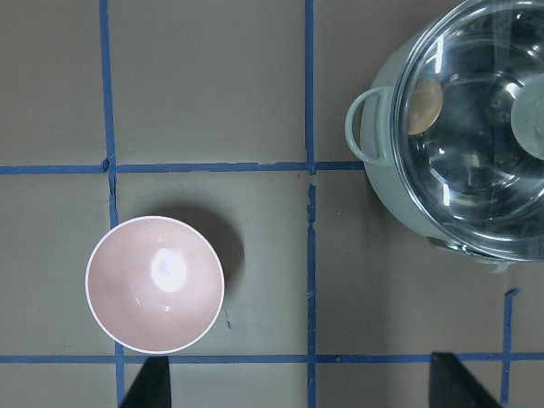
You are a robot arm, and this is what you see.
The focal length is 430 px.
- Is the tool tip left of the lid at column 474, row 107?
A. No B. Yes
- B.
- Is the tool tip left of the pink bowl at column 153, row 273?
A. Yes B. No
- B.
- Is the tool tip left of the brown egg at column 425, row 107?
A. No B. Yes
- B.
